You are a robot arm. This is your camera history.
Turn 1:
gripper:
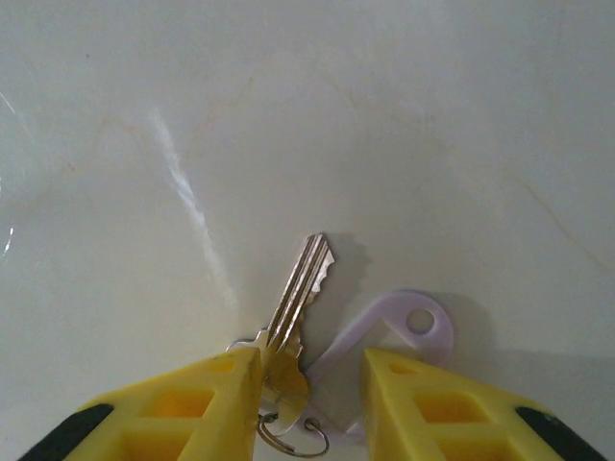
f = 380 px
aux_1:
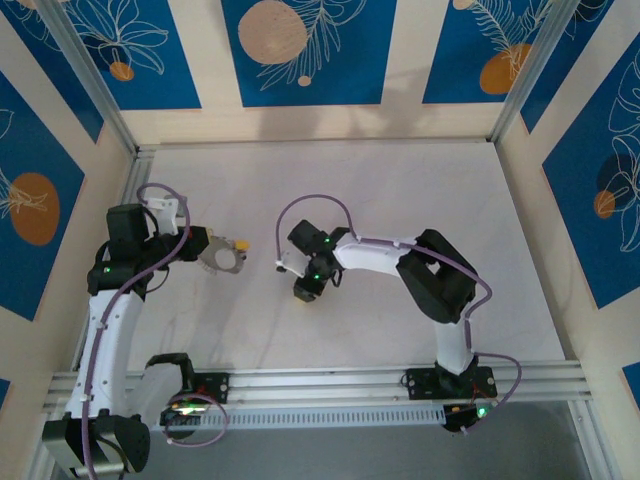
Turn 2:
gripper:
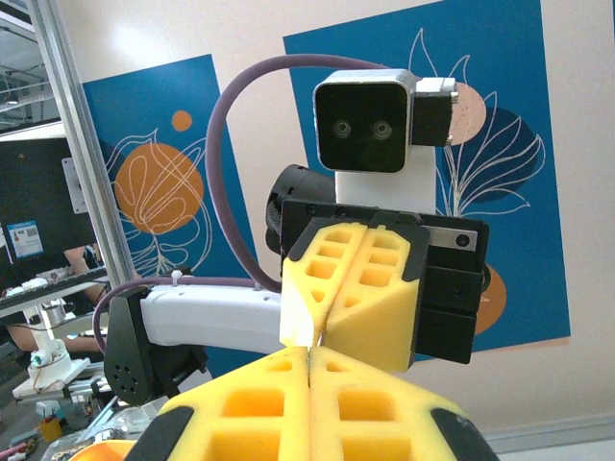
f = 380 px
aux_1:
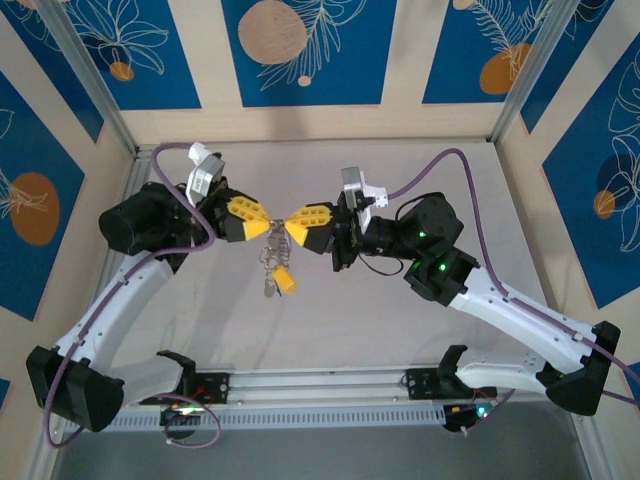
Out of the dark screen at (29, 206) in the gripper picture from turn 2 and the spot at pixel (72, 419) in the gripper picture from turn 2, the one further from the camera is the spot at pixel (72, 419) in the gripper picture from turn 2.
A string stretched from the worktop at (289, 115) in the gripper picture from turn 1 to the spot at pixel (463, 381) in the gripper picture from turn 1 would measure 68 mm.
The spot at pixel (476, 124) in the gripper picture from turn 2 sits 635 mm from the camera.
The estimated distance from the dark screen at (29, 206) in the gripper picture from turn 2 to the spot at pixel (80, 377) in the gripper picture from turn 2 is 697 mm.
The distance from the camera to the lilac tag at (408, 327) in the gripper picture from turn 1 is 91 mm.
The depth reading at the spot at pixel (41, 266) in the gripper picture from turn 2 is 758 mm.
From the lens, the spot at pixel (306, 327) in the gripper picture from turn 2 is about 117 mm away.
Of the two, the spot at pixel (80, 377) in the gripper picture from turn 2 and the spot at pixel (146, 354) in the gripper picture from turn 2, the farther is the spot at pixel (80, 377) in the gripper picture from turn 2.
